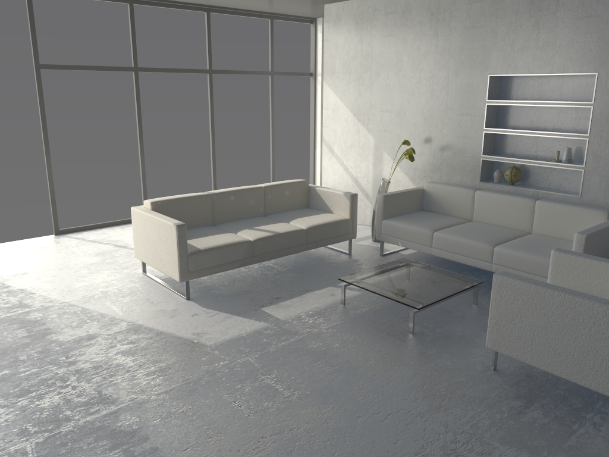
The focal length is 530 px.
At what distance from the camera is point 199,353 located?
3.16 meters

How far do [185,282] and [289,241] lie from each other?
0.99 metres

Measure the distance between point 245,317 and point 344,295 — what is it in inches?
29.4

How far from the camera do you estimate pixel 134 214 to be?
4.31m

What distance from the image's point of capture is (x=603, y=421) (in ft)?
8.32

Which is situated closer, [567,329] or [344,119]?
[567,329]

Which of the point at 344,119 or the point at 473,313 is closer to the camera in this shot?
the point at 473,313

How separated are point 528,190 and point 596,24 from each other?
55.1 inches

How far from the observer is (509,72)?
4.63 m

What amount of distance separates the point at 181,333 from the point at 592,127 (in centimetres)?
351

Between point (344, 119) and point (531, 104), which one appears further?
point (344, 119)

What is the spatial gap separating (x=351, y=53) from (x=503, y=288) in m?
3.99

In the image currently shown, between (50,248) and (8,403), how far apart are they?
9.37ft

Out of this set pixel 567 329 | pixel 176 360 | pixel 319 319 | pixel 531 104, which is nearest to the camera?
pixel 567 329

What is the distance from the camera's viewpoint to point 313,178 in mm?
7924

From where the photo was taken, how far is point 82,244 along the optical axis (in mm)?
5375

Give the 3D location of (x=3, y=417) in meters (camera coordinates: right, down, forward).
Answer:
(-1.45, 0.91, 2.54)

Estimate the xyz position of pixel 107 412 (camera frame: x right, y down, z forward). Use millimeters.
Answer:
(-963, 902, 2585)

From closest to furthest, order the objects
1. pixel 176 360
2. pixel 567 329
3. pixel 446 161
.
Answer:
pixel 567 329 < pixel 176 360 < pixel 446 161

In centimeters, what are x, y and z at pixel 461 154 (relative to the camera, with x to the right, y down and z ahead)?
(153, -72, 513)

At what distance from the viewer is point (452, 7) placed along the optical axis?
16.2 feet

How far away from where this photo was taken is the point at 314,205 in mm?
5334

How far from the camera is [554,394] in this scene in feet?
9.04
